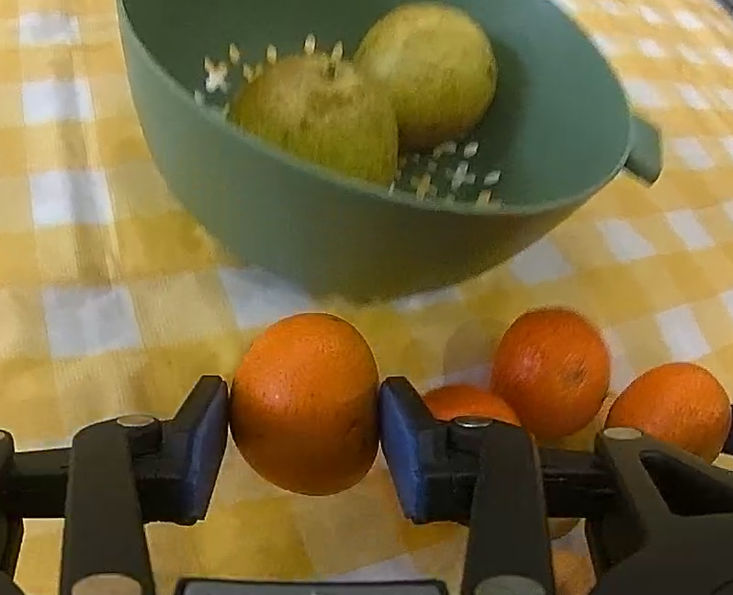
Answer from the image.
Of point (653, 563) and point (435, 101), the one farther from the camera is point (435, 101).
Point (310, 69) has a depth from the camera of 0.212 meters.
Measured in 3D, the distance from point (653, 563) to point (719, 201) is 0.379 meters.
